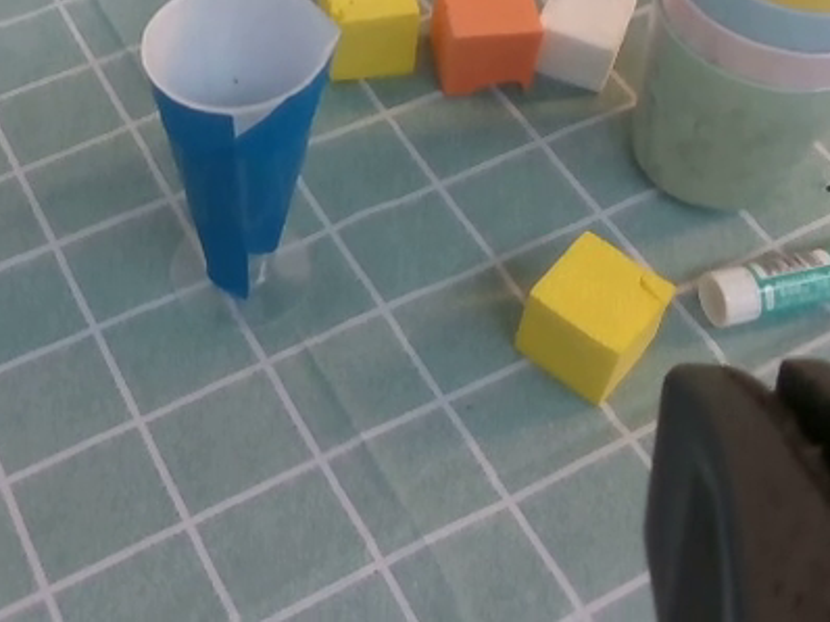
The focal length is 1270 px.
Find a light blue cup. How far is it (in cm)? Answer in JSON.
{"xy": [768, 13], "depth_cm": 39.0}
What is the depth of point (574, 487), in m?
0.412
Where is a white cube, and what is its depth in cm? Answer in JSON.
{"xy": [584, 30], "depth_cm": 50.4}
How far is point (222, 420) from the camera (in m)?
0.425
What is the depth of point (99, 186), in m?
0.487
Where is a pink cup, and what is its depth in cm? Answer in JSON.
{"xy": [755, 57], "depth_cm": 40.3}
